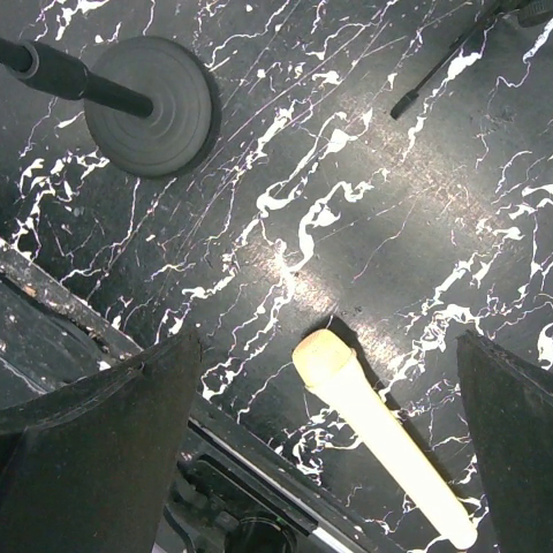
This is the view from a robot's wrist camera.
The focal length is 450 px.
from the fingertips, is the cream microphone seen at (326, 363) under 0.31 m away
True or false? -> True.
